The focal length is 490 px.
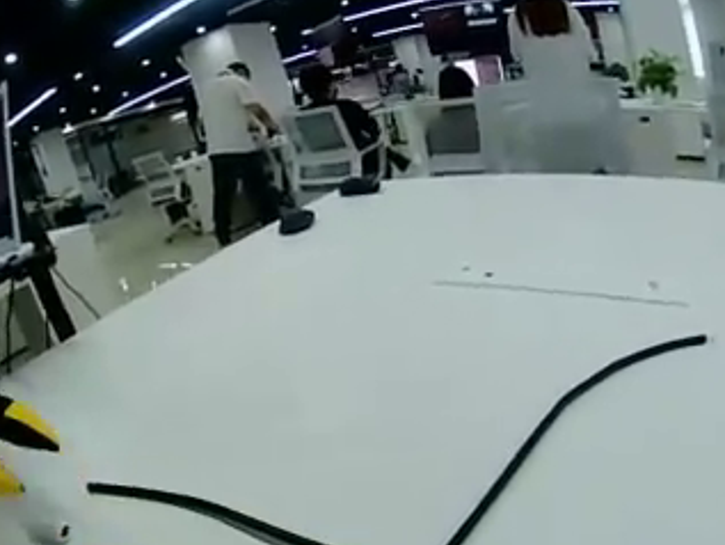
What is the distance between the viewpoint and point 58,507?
269 mm

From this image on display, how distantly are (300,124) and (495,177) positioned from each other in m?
2.213

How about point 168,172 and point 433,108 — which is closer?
point 433,108

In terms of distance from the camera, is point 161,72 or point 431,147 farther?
point 161,72

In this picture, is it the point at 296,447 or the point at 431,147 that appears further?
the point at 431,147

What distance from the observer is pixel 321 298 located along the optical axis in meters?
0.570

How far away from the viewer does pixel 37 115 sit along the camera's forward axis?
186.81 inches

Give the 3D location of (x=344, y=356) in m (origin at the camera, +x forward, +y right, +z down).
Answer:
(0.431, -0.016, 0.074)

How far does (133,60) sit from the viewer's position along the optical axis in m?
5.278

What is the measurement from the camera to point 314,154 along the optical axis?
3088 millimetres

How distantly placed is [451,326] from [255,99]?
11.864 ft

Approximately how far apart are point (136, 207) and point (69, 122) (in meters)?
1.430

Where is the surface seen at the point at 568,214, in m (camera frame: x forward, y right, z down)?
(0.735, 0.339, -0.102)

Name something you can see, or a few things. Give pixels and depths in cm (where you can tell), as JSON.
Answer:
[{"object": "cable", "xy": [486, 502]}, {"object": "gland", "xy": [46, 530], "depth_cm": 24.6}]

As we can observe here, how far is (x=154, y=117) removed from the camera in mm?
5532

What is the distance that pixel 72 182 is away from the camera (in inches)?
194.06

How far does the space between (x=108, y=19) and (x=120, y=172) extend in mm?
1936

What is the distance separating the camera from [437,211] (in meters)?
0.861
